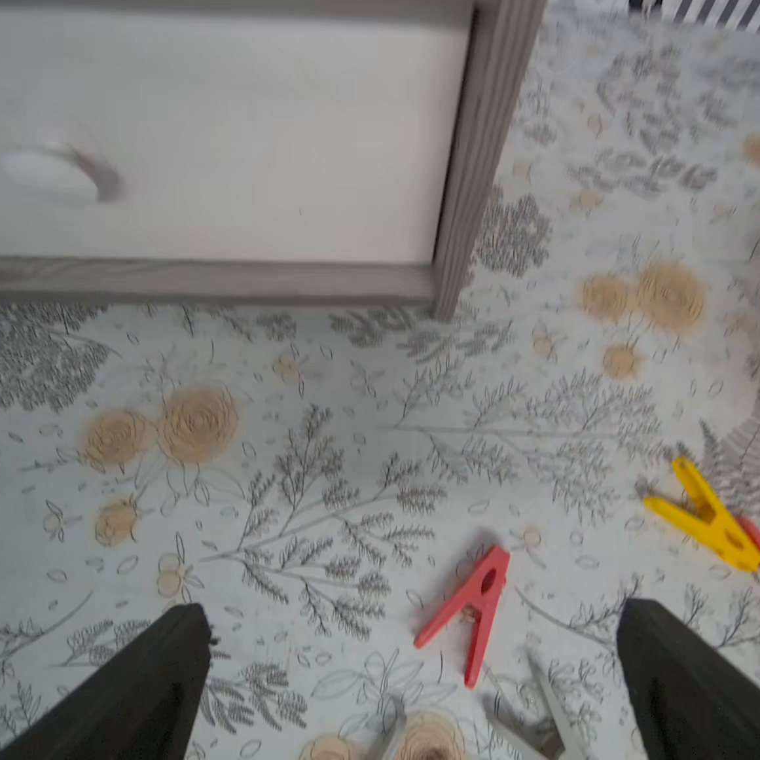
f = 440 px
The left/right gap between the gripper fingers and the red clothespin at (474, 610) measures 3 centimeters to the right.
Ignoring sideways offset, the red clothespin at (474, 610) is ahead of the fingertips along the gripper's pointing direction by 7 centimeters.
